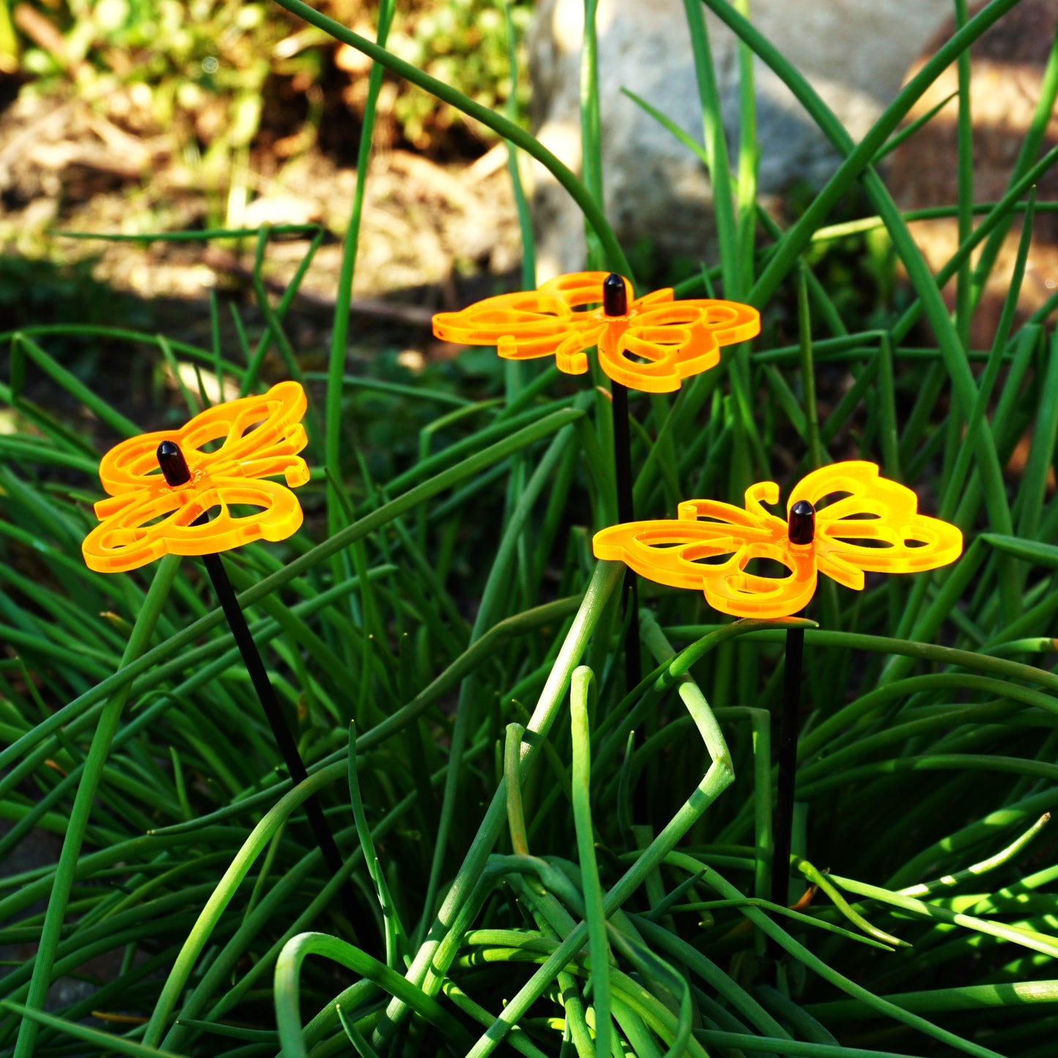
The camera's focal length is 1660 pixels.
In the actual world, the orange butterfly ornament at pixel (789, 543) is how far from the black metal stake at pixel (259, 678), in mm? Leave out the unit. 123
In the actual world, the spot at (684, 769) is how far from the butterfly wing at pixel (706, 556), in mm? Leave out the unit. 153
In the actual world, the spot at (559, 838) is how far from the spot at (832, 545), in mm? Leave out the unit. 141
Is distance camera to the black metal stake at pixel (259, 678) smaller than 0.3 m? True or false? False
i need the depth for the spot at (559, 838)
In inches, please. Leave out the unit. 17.5
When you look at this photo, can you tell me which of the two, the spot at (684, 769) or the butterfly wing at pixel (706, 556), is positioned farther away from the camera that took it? spot at (684, 769)
